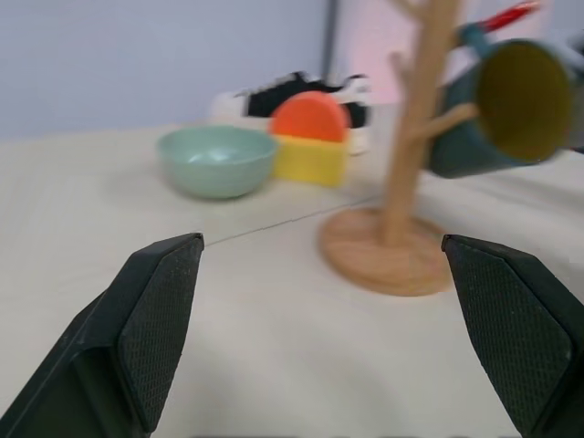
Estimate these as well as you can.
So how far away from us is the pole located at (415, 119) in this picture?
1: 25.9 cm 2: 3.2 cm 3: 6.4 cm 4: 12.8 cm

1

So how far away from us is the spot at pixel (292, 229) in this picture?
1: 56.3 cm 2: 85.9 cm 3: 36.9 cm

3

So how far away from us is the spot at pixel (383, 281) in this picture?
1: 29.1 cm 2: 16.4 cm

1

